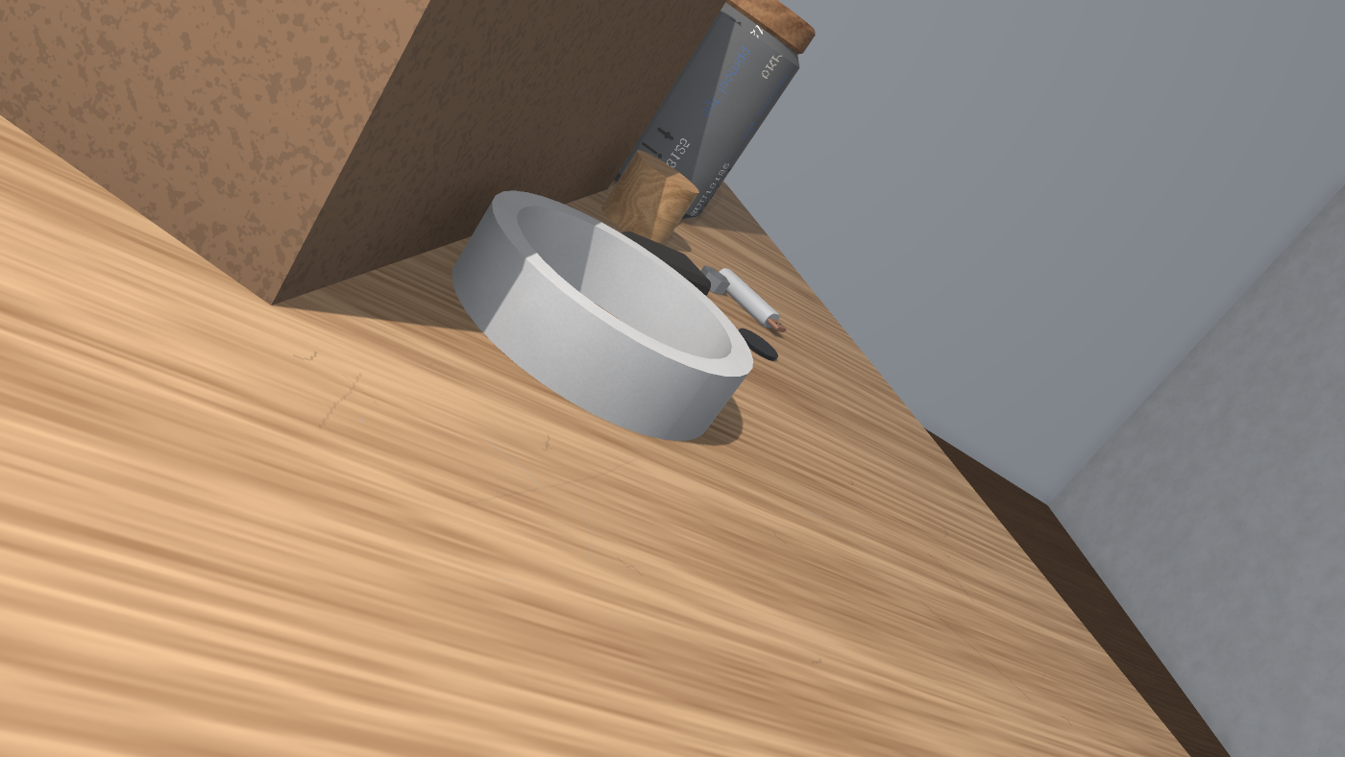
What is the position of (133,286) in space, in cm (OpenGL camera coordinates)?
(-10.3, 1.7, -18.3)

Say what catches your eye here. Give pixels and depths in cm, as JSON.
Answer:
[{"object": "coin", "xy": [759, 345], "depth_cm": 40.6}]

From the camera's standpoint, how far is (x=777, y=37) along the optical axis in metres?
0.487

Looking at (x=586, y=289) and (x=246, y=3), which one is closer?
(x=246, y=3)

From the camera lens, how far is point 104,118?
0.661 ft

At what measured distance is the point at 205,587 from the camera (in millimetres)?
134

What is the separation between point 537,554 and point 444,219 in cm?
12.6

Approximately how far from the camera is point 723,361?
0.278 metres

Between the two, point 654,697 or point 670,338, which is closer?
point 654,697

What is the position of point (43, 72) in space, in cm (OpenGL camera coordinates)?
(-13.2, 6.4, -20.1)

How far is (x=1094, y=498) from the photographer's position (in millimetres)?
3577

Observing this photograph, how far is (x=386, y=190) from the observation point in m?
0.224

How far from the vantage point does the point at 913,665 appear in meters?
0.246

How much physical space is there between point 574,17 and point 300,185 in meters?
0.105

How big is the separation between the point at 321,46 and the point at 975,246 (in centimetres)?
339.4

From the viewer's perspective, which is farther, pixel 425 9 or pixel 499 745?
pixel 425 9

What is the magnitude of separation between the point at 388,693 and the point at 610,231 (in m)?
0.211

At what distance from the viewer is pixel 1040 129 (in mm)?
3208
